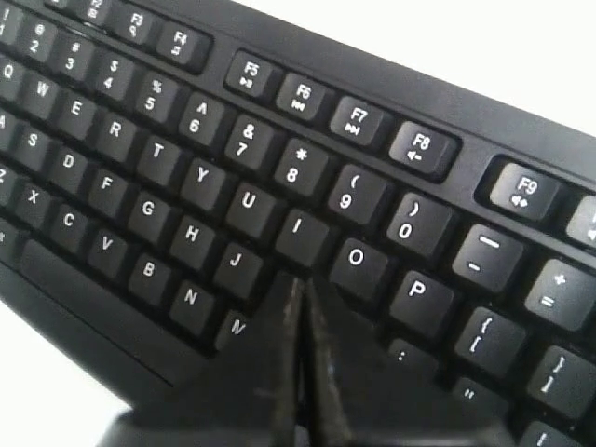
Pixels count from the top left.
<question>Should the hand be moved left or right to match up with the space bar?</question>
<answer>Left</answer>
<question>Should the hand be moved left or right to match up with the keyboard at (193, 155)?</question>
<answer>Left</answer>
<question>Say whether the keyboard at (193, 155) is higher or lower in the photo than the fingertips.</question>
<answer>Higher</answer>
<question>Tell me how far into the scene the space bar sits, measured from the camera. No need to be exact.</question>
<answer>6 in</answer>
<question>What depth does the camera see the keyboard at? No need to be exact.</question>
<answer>6 in</answer>
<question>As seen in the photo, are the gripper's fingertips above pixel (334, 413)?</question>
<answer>Yes</answer>
